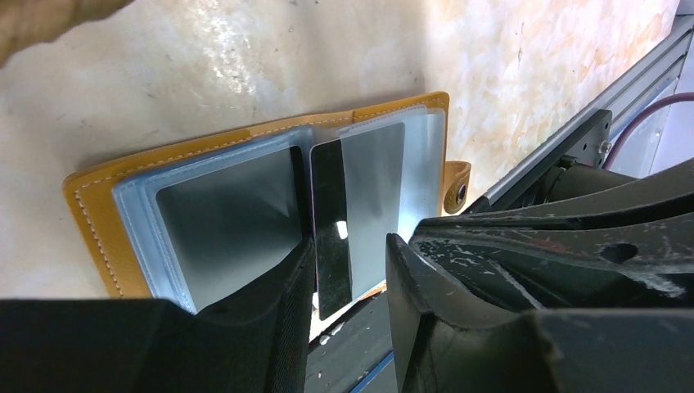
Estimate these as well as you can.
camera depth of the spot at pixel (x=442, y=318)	6.6 centimetres
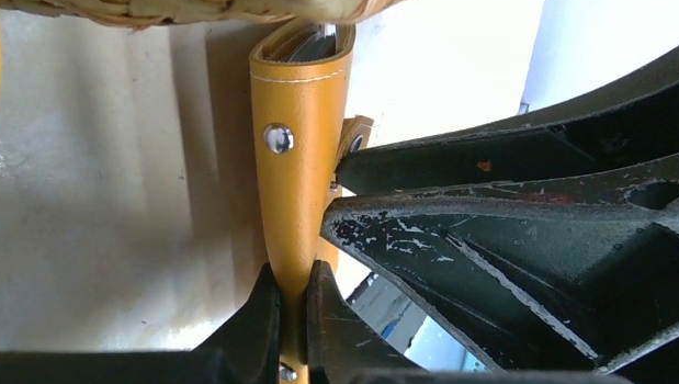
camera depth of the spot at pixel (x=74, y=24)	8.6 centimetres
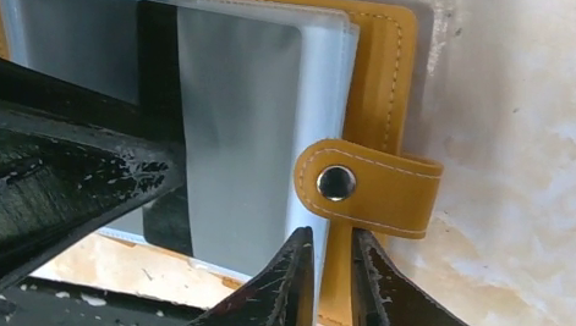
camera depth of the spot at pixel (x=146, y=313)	23.2 centimetres
